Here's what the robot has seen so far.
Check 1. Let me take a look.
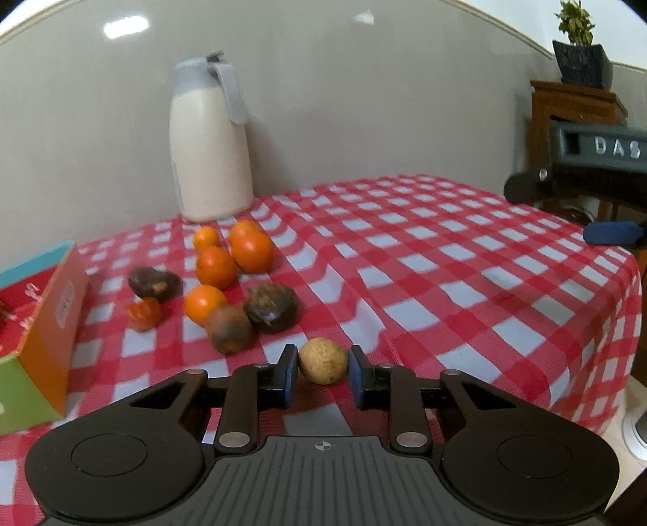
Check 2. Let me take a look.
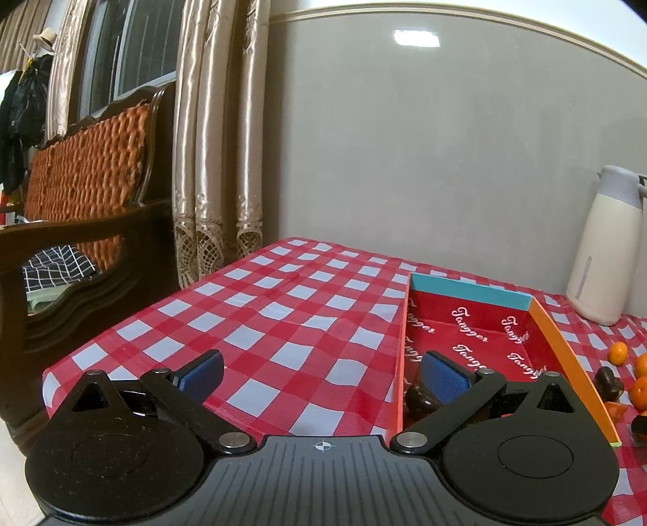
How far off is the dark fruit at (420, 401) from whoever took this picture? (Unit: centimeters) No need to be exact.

19

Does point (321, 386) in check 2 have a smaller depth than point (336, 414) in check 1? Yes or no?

No

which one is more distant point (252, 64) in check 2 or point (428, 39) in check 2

point (252, 64) in check 2

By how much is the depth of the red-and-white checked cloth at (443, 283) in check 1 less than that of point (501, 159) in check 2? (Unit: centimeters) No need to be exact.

21

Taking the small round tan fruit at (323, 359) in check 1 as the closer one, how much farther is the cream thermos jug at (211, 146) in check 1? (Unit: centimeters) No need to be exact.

25

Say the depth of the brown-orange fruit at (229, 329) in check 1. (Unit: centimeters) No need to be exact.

18

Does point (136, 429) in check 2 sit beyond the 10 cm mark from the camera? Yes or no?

No

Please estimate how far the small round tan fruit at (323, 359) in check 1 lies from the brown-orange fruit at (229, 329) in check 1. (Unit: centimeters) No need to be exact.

7

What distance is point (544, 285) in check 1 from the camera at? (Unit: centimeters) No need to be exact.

23

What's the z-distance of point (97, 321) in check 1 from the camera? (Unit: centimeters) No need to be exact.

23

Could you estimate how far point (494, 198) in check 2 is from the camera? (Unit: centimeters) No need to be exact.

49

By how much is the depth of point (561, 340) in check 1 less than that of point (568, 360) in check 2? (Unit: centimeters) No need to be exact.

3

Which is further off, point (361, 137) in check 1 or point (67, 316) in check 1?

point (361, 137) in check 1

